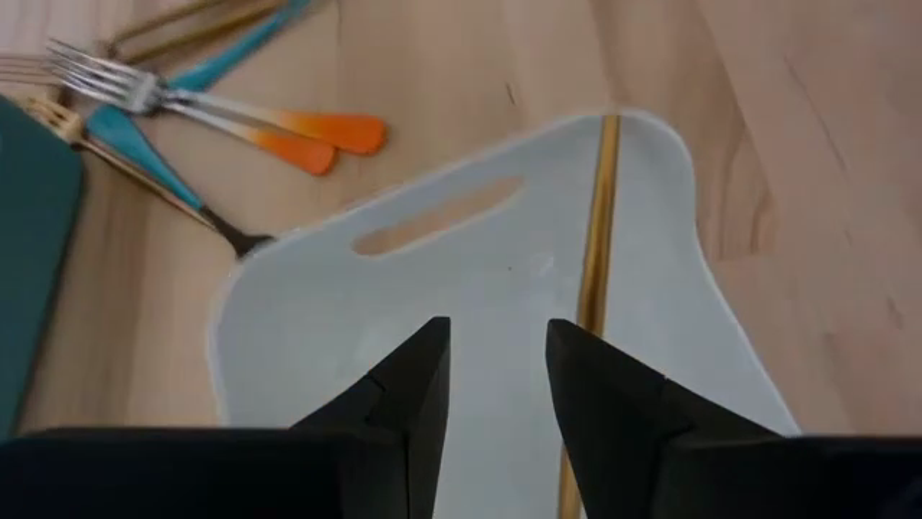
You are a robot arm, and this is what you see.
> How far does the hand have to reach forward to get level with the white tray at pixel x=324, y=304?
about 9.9 cm
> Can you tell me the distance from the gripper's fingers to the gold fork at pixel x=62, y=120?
about 31.1 cm
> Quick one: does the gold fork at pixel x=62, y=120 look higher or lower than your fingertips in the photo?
higher
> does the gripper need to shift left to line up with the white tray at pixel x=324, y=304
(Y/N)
Y
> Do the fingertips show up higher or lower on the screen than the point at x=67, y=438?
higher
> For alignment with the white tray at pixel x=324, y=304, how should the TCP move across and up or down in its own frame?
left: 7.4 cm; down: 3.6 cm
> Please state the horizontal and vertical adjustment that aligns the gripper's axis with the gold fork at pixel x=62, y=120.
left: 24.6 cm; up: 4.2 cm
